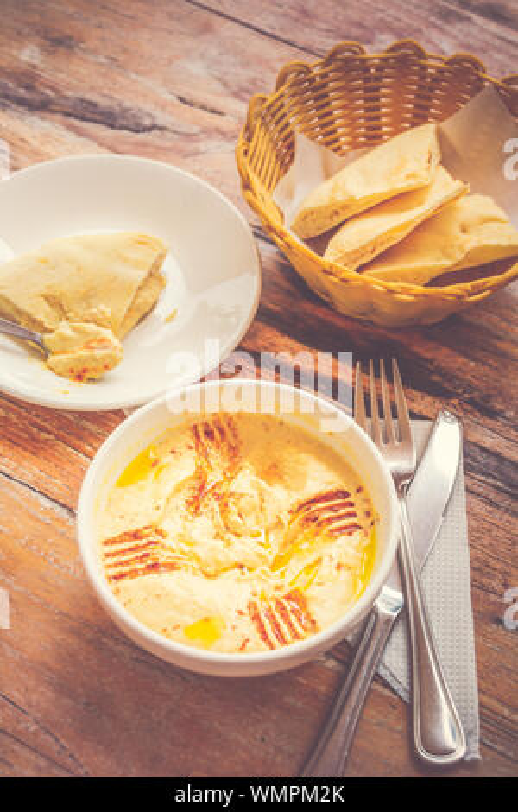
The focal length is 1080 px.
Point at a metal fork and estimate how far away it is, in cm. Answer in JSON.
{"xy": [385, 614], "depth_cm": 47.0}
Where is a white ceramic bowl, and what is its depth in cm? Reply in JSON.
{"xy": [237, 399], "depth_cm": 48.6}
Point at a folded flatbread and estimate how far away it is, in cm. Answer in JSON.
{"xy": [370, 180], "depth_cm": 57.4}
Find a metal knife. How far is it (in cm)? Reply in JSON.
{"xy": [392, 596], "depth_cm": 47.6}
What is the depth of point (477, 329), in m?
0.586
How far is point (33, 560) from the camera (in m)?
0.494
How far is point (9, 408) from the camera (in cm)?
54.0
